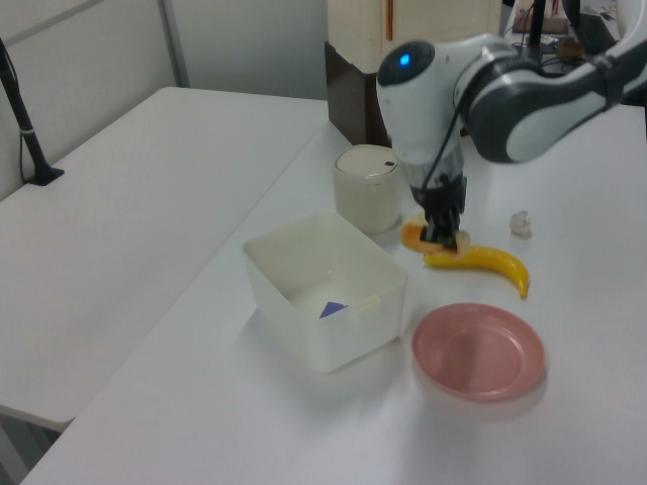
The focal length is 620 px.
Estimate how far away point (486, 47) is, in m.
0.72
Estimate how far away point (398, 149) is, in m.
0.78
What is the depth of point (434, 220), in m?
0.87
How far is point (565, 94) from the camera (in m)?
0.66
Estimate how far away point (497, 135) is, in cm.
66.7
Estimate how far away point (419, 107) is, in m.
0.71
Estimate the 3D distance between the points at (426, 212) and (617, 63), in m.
0.31
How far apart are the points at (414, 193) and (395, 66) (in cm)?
20.2
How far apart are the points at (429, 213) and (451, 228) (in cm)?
5.9
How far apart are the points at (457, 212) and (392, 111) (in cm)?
24.7
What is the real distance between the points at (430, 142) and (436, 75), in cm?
8.9
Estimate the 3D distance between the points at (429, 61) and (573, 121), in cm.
17.3
